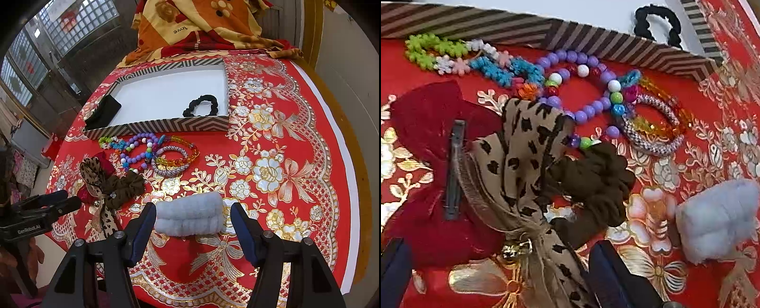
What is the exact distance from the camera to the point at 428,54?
0.637ft

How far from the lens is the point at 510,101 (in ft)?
0.50

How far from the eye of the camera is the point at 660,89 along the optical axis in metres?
0.27

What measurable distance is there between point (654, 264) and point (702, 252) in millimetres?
35

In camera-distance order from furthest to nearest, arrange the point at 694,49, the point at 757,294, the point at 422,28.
1. the point at 694,49
2. the point at 757,294
3. the point at 422,28

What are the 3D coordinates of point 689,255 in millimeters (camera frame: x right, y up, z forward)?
(88, -70, 212)

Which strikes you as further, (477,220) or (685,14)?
(685,14)

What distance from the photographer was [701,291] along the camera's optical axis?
22.2 centimetres

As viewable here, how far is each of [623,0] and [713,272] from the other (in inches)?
10.69

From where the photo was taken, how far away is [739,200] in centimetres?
21.5

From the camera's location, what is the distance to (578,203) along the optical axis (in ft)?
0.66

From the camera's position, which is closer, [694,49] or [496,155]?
[496,155]

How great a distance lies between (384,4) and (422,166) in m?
0.11

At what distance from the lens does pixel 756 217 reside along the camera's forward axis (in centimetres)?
28.2

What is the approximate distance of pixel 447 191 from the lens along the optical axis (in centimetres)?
15.2

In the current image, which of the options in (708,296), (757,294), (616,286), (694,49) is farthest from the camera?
(694,49)

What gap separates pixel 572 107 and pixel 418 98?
0.11m

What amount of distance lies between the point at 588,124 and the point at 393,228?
0.15 m

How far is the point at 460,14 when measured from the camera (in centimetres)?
18.2

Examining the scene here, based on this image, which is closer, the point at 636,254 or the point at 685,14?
the point at 636,254

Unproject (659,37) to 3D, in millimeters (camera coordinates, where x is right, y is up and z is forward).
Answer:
(97, 119, 309)

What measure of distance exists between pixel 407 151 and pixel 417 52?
0.229 feet

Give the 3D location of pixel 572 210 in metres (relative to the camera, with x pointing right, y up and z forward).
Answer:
(0.002, -0.035, 0.199)
